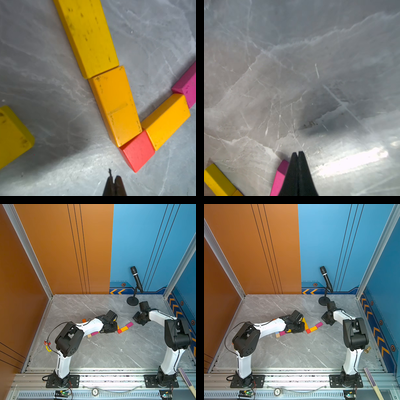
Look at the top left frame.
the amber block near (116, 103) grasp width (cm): 3.1
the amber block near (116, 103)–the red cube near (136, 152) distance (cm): 5.1
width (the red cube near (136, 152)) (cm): 3.1
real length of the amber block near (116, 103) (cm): 6.1
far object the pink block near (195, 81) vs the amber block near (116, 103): pink block
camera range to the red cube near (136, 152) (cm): 12.8
